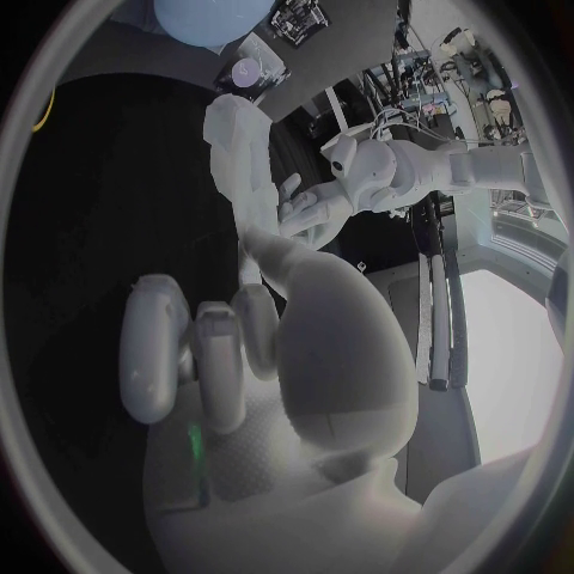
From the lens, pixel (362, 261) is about 277.2 cm away.
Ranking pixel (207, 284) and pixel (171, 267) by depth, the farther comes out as pixel (207, 284).
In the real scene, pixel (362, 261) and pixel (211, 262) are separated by 283.0 cm, point to point.
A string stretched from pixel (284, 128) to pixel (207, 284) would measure 170.0 cm.
